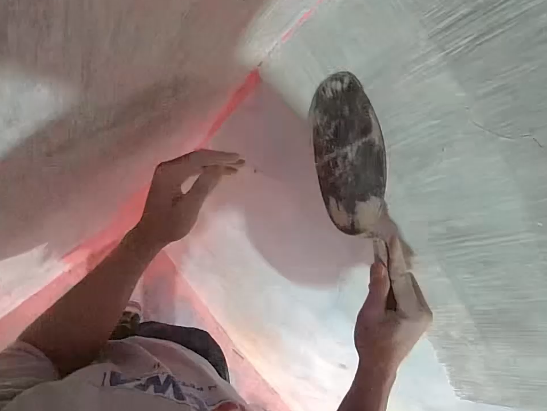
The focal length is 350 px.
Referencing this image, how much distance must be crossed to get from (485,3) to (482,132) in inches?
4.48

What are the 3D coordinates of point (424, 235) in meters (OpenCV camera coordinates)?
(0.178, 0.034, 0.385)

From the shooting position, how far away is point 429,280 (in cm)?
41.5

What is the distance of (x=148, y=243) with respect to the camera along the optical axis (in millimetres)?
389

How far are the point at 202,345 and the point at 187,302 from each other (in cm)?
91.8

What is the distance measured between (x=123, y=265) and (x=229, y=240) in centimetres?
46.4

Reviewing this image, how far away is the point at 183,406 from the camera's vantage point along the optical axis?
0.805ft

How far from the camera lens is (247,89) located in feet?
1.53

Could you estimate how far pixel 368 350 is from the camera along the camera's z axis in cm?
36.9

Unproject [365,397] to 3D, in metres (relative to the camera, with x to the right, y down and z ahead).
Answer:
(0.114, 0.229, 0.367)

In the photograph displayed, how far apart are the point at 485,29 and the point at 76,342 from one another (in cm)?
52.4

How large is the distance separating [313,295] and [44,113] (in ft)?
2.06

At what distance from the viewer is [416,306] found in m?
0.35

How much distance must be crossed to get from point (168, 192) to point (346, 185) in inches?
7.88

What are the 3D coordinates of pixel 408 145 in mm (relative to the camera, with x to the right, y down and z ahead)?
(138, -62, 337)

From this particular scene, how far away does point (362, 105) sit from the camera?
1.086 ft

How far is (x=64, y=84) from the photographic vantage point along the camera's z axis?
0.569 feet

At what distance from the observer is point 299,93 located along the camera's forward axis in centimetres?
41.1
